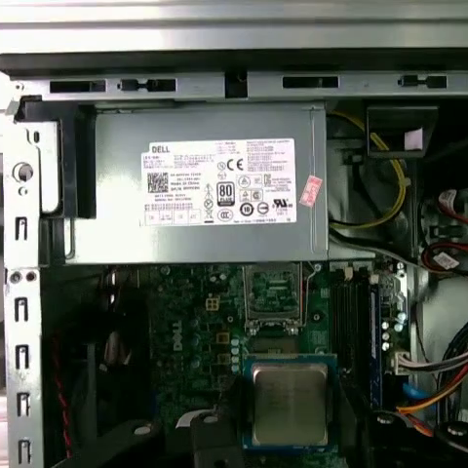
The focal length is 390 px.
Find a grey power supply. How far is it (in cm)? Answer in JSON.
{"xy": [201, 186], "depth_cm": 19.5}
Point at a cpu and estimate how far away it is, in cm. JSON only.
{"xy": [290, 402], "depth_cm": 14.7}
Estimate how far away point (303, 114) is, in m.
0.195
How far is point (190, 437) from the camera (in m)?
0.102
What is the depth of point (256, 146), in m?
0.195
